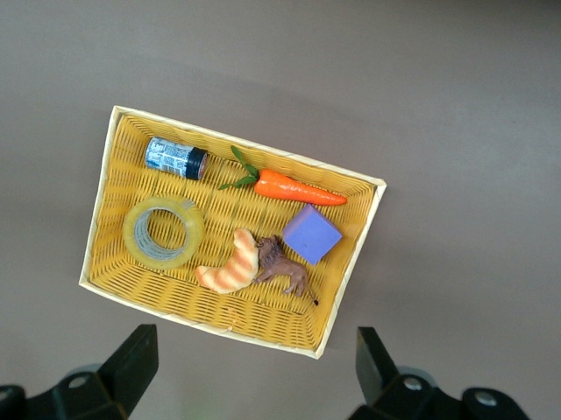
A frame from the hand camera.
### Estimate the true distance between pixel (446, 126) and pixel (228, 165).
A string stretched from pixel (446, 126) to pixel (228, 165) would measure 346 millimeters.

### what depth is pixel (39, 73) at
The distance between the lens and pixel (39, 73) is 518 millimeters.

### Say how far pixel (39, 73) is from pixel (291, 245).
The actual distance between pixel (39, 73) and pixel (291, 245) is close to 470 millimeters.

